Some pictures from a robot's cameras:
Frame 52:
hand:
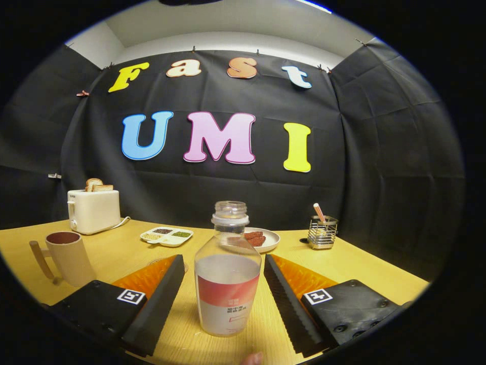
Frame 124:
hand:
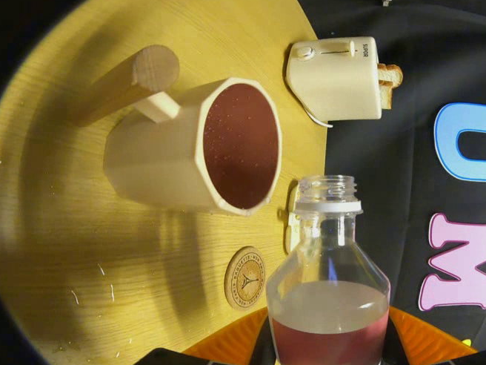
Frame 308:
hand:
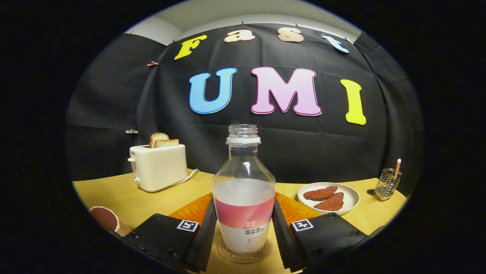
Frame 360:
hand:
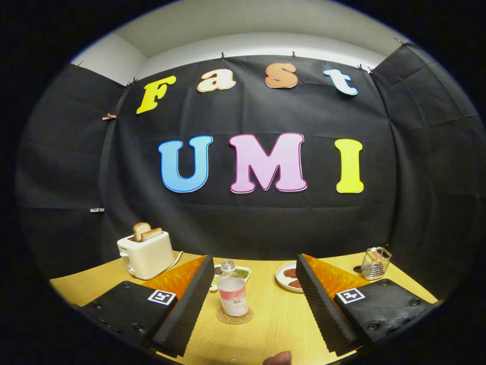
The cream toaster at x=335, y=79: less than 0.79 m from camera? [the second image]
yes

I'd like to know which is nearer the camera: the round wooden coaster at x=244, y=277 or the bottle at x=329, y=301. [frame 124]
the bottle

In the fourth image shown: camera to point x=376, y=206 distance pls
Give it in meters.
0.628 m

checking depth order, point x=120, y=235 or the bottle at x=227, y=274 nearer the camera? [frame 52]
the bottle at x=227, y=274

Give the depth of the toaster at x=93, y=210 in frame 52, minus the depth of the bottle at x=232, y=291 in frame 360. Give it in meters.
0.147 m

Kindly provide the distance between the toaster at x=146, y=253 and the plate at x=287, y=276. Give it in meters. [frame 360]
0.475 m

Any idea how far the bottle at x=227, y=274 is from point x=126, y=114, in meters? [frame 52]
1.088 m

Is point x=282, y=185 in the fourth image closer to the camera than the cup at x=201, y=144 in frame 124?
no

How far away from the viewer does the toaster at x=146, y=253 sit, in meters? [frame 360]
0.449 m

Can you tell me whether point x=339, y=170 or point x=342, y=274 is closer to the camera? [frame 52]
point x=342, y=274

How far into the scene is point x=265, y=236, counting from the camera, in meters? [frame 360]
0.718 m

